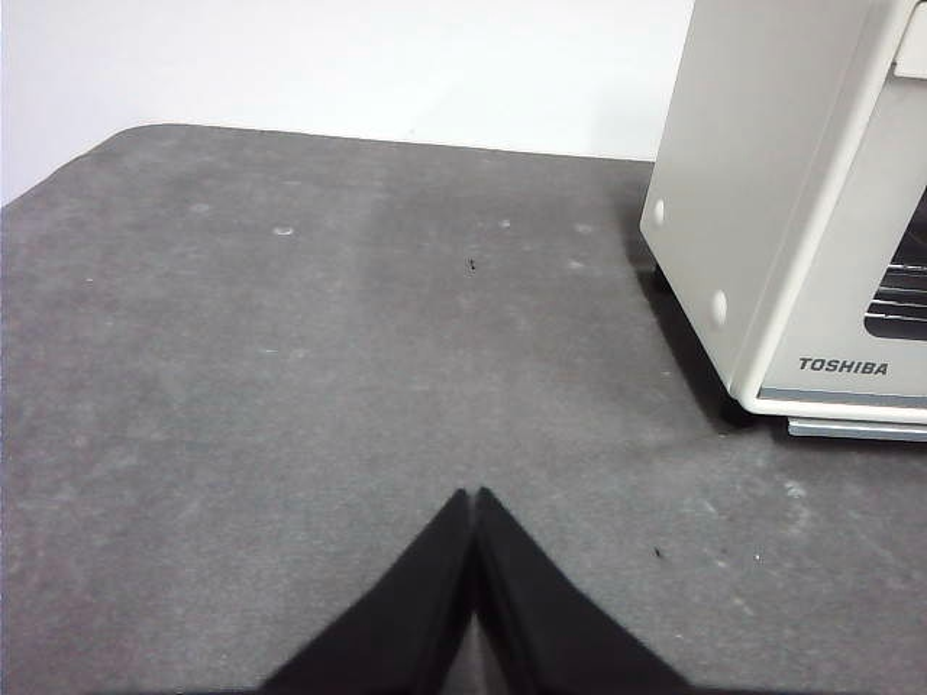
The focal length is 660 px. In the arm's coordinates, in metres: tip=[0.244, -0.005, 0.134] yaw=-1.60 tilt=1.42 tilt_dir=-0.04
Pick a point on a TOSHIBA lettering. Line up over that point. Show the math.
TOSHIBA lettering: pixel (840, 367)
Where the gripper would land: below the image
Offset right in the image ≈ 0.167 m
Offset up in the image ≈ 0.163 m
Image right, in the arm's axes = (cos(yaw), sin(yaw)) = (cos(-1.60), sin(-1.60)) = (-0.029, -1.000)
Image up, in the arm's axes = (-sin(yaw), cos(yaw)) = (1.000, -0.029)
Move = offset right · image right + offset up · image up = 0.167 · (-0.029, -1.000) + 0.163 · (1.000, -0.029) = (0.158, -0.172) m
New position = tip + move = (0.244, -0.005) + (0.158, -0.172) = (0.402, -0.177) m
Distance to move = √(0.158² + (-0.172)²) = 0.234 m
Lined up before the move (within 0.02 m)? 0.234 ≥ 0.02, so no
